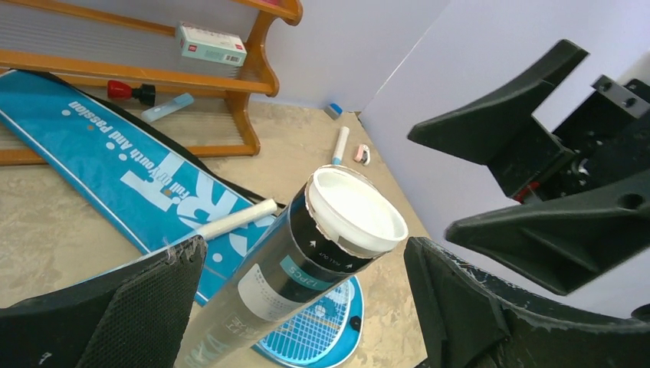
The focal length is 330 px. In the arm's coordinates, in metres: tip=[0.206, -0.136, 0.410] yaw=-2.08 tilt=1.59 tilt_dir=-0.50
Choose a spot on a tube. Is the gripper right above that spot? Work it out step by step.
Tube: pixel (339, 226)
Going straight down, the gripper lands: below the image
Error right in the image ≈ 0.020 m
Error up in the image ≈ 0.022 m
Image right, in the arm's axes = (cos(yaw), sin(yaw)) = (cos(-2.08), sin(-2.08)) = (-0.487, -0.873)
Image up, in the arm's axes = (-sin(yaw), cos(yaw)) = (0.873, -0.487)
Move = error right × image right + error up × image up = 0.020 × (-0.487, -0.873) + 0.022 × (0.873, -0.487) = (0.009, -0.028) m
New position = tip + move = (0.206, -0.136) + (0.009, -0.028) = (0.215, -0.164) m
Distance to move = √(0.009² + (-0.028)²) = 0.029 m
Lined up (within 0.02 m)? 0.029 ≥ 0.02, so no
